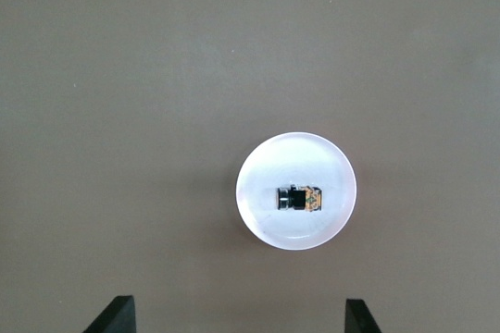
Query: In the image, to point at the white plate at x=298, y=159, up or down for the end effector?
a: down
b: up
Result: b: up
Query: quick check: the white plate at x=298, y=159 left or right of the tool tip
a: left
b: right
Result: b: right
Query: Would moving the gripper 70 cm in its pointing direction leave it still before the white plate at x=298, y=159?
a: No
b: Yes
Result: a: No
